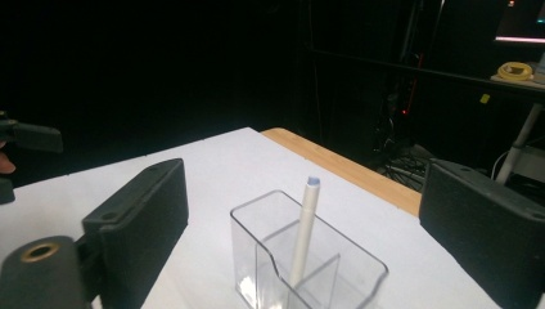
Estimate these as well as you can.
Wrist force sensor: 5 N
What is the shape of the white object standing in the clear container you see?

It is long, thin and roughly cylindrical.

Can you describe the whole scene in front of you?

Two dark gripper fingers frame a white-covered table with a wooden edge, where a transparent divided container holds a thin white object. The background is mostly black, with some cables and a coil of yellow material on a surface at the right. Part of another dark device shows at the left edge.

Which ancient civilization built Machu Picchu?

Machu Picchu was built by the Inca.

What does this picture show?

A clear plastic holder with a slim white stick-like object standing in it sits on a white surface between two dark gripper fingers.

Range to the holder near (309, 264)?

10.2in

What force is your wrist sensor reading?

5 N

